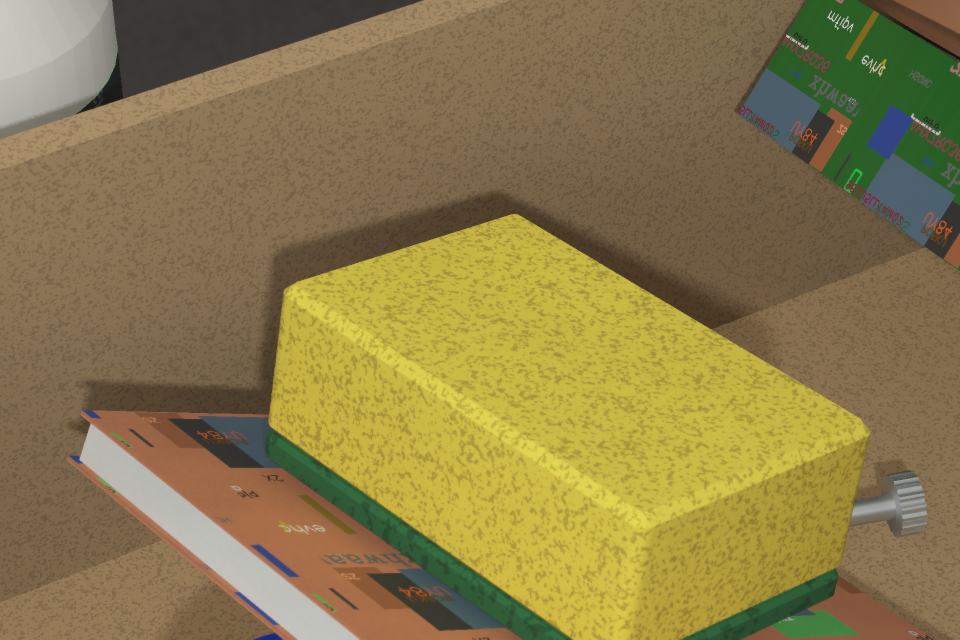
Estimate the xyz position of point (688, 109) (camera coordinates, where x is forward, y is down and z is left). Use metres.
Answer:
(0.706, -0.047, -0.047)

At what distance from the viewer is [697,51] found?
69.6 centimetres

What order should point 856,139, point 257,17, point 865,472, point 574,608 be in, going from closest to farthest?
point 574,608 → point 856,139 → point 865,472 → point 257,17

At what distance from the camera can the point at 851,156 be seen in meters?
0.670

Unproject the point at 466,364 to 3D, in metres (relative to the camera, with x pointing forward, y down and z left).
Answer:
(0.581, 0.008, 0.002)

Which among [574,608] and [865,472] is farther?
[865,472]

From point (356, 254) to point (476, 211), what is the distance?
30mm

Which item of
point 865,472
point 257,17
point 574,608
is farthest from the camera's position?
point 257,17

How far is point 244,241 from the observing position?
26.09 inches

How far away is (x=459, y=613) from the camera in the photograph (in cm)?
57.7

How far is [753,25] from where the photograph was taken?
27.57 inches

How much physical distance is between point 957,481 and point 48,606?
0.207 metres

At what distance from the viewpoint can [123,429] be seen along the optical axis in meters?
0.611

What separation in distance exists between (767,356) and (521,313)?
0.160 metres

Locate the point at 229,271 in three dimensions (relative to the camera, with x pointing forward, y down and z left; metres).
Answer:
(0.666, -0.010, 0.053)

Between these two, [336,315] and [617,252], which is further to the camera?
[617,252]

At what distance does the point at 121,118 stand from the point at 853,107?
0.159m

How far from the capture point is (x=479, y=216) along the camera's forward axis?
69.3cm

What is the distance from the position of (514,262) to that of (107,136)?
0.085 m

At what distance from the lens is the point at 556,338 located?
59.5cm

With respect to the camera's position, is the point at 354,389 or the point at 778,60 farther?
the point at 778,60

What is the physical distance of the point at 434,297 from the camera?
0.602 meters

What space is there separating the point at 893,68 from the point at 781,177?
7.1 centimetres
